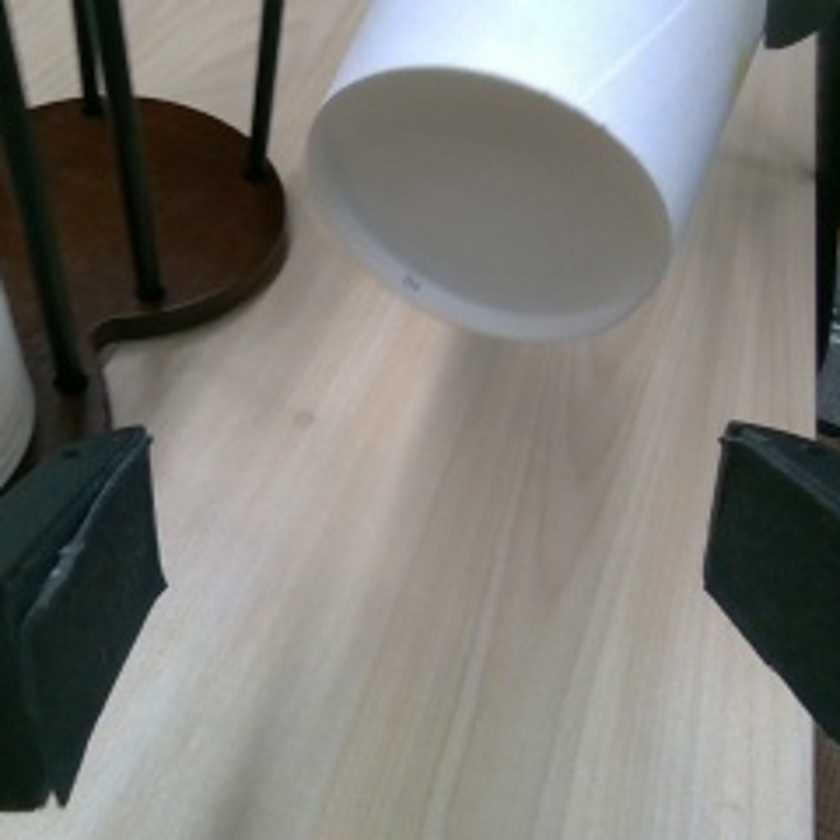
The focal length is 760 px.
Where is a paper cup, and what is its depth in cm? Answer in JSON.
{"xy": [523, 117], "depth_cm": 8.9}
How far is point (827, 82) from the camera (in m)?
0.383
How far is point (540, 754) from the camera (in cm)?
17.2
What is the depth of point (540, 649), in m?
0.187
